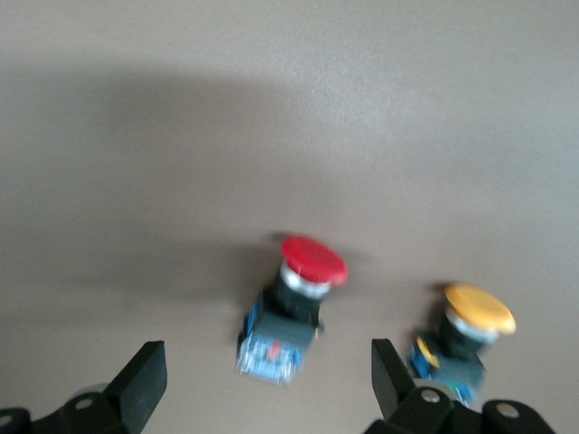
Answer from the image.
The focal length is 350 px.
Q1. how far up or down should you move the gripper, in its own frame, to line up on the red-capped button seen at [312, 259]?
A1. 3.6 cm up.

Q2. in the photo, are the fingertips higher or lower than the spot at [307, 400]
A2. Higher.

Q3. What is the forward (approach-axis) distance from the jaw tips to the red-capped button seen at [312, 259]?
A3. Roughly 2.1 cm.

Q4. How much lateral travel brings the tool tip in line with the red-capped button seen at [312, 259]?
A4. 2.2 cm to the right.

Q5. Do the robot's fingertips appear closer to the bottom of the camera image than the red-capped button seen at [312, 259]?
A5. Yes.

